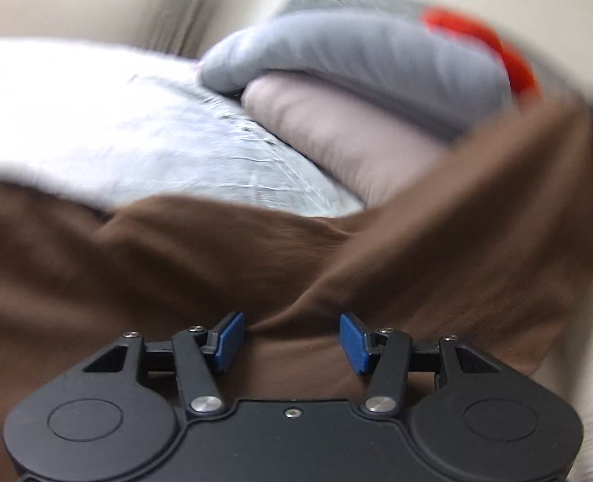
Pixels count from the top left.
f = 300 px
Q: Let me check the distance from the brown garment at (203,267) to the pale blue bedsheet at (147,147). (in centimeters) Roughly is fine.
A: They're about 21 centimeters apart.
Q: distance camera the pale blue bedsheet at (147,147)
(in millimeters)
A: Estimated at 274 millimeters.
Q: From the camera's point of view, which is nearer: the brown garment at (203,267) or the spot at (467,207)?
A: The spot at (467,207) is nearer the lens.
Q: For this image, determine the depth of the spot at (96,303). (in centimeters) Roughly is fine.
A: Its depth is about 11 centimeters.
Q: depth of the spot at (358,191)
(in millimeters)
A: Its depth is about 427 millimeters.
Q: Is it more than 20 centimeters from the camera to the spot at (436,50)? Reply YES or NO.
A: YES.
